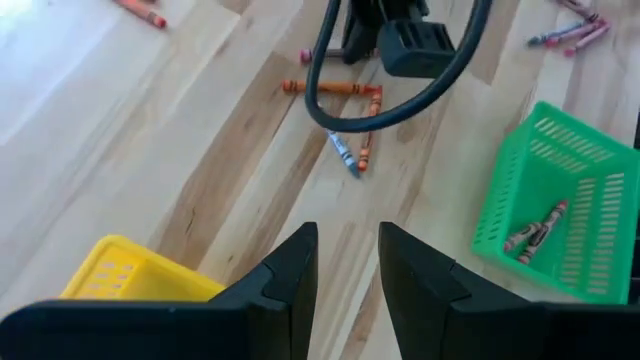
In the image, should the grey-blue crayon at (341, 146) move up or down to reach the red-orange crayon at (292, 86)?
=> Up.
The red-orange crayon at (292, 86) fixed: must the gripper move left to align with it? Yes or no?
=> Yes.
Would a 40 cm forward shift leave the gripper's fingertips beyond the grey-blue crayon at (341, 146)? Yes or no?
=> Yes.
